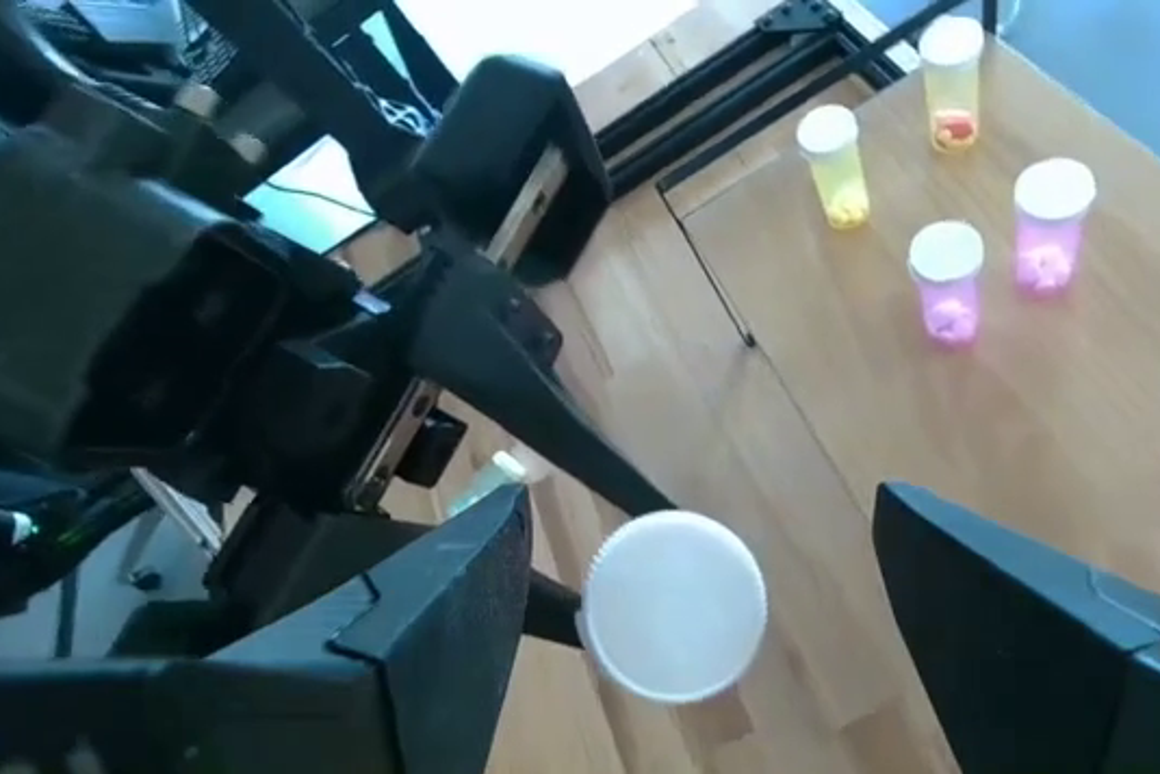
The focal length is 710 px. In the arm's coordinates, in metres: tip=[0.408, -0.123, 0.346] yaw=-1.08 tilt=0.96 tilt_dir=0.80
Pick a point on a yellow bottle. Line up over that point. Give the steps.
Yellow bottle: pixel (829, 129)
Going straight down, the gripper lands at: (888, 687)
Offset right in the picture ≈ 0.022 m, after correcting for the viewing angle (in raw pixels, the point is left of the landing spot)
Offset up in the picture ≈ 0.225 m
Picture right, in the arm's axes = (cos(yaw), sin(yaw)) = (cos(-1.08), sin(-1.08)) = (0.471, -0.882)
Picture up, in the arm's axes = (-sin(yaw), cos(yaw)) = (0.882, 0.471)
Move = offset right × picture right + offset up × picture up = 0.022 × (0.471, -0.882) + 0.225 × (0.882, 0.471) = (0.209, 0.087) m
New position = tip + move = (0.408, -0.123) + (0.209, 0.087) = (0.617, -0.036) m
Length of the move = √(0.209² + 0.087²) = 0.226 m
Lined up to begin with (within 0.02 m)? 0.226 ≥ 0.02, so no
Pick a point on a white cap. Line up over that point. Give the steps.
White cap: pixel (1054, 187)
Going straight down, the gripper lands at: (888, 687)
Offset right in the picture ≈ 0.096 m
Offset up in the picture ≈ 0.159 m
Picture right, in the arm's axes = (cos(yaw), sin(yaw)) = (cos(-1.08), sin(-1.08)) = (0.471, -0.882)
Picture up, in the arm's axes = (-sin(yaw), cos(yaw)) = (0.882, 0.471)
Move = offset right × picture right + offset up × picture up = 0.096 × (0.471, -0.882) + 0.159 × (0.882, 0.471) = (0.185, -0.010) m
New position = tip + move = (0.408, -0.123) + (0.185, -0.010) = (0.593, -0.133) m
Length of the move = √(0.185² + (-0.010)²) = 0.185 m
Lined up to begin with (within 0.02 m)? 0.185 ≥ 0.02, so no
